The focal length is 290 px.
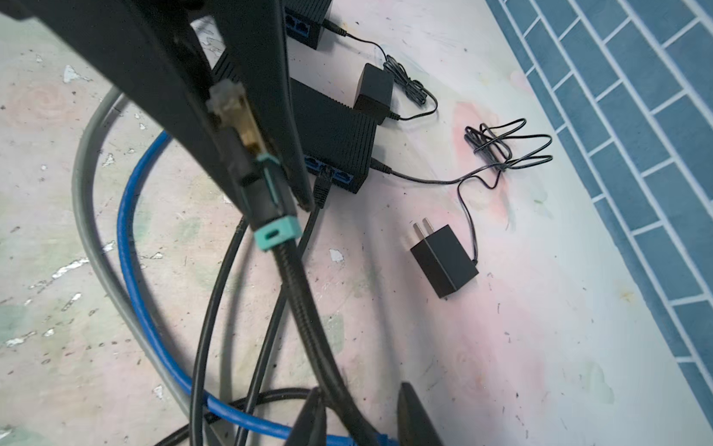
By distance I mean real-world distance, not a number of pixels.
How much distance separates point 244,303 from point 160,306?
5.0 centimetres

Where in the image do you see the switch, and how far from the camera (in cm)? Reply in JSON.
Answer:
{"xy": [336, 132], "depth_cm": 25.8}

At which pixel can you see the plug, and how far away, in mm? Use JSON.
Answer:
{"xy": [246, 141], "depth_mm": 78}

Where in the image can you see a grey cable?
[87, 212]

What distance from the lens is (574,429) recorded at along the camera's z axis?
0.253 metres

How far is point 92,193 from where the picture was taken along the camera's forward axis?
19.5 cm

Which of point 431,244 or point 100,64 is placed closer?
point 100,64

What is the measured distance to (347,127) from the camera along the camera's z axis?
0.266m

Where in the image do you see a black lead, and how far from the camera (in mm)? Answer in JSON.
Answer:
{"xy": [321, 188], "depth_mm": 239}

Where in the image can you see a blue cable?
(125,231)

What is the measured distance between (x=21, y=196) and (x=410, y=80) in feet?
1.155

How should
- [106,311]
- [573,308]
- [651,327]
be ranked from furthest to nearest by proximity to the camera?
[651,327], [573,308], [106,311]

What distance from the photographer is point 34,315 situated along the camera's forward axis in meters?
0.160

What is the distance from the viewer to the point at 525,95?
48.1cm

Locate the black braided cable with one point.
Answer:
(309, 311)

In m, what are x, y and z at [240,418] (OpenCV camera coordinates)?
(-0.064, 0.101, 0.158)

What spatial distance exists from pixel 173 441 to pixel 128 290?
0.283 feet

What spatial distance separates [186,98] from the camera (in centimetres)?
7.2

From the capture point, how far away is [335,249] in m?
0.241

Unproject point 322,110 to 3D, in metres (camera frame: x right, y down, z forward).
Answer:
(-0.030, -0.093, 0.263)

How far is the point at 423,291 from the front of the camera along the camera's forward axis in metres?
0.256

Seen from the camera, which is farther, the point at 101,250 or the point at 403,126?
the point at 403,126

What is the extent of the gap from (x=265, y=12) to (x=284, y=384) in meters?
0.190
